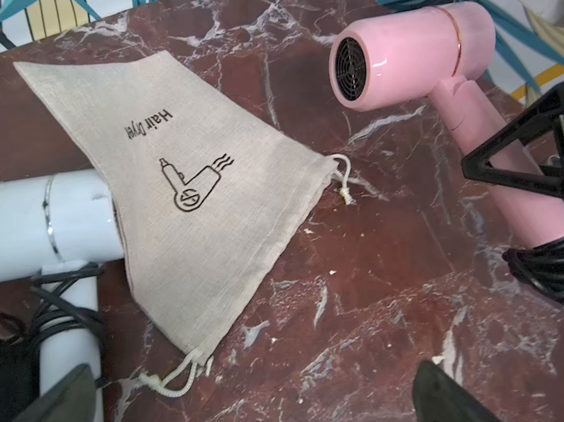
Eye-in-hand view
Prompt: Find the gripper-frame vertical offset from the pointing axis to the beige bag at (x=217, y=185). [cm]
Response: down: 4.6 centimetres

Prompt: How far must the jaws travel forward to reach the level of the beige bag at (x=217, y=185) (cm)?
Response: 21.9 centimetres

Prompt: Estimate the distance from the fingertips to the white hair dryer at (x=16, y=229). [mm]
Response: 191 millimetres

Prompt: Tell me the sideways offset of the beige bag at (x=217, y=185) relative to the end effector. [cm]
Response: left: 3.5 centimetres

